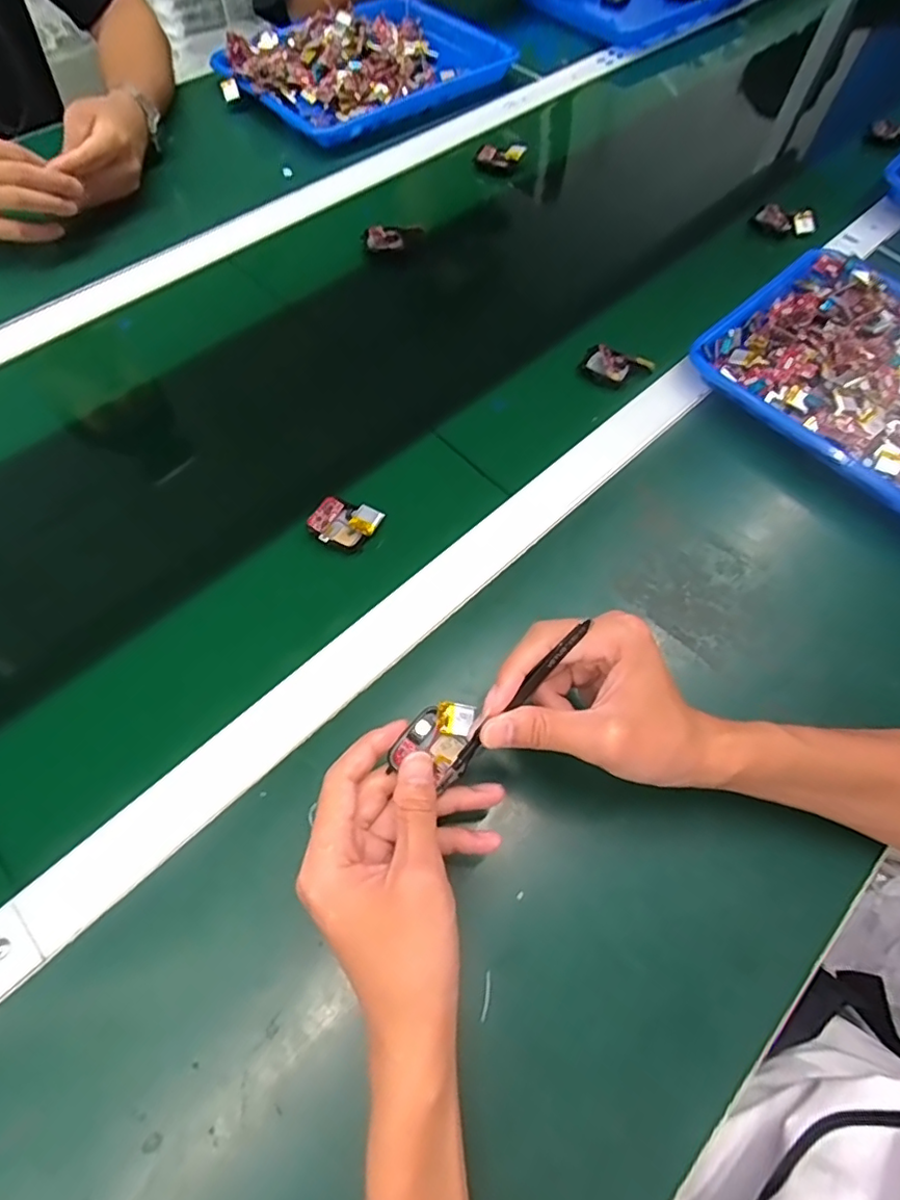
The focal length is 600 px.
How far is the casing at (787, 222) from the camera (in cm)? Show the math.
Opposite edges: (751, 217), (817, 228)
Physical size ~ 7.4 cm
Apparent size = sqrt((817 - 751)**2 + (228 - 217)**2) = 67 px
Depth = focal length * physical size / apparent size = 600 * 7.4 / 67 = 66.3 cm
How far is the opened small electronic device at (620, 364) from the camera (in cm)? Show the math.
Opposite edges: (587, 350), (652, 372)
Physical size ~ 6.2 cm
Apparent size = sqrt((652 - 587)**2 + (372 - 350)**2) = 69 px
Depth = focal length * physical size / apparent size = 600 * 6.2 / 69 = 53.9 cm
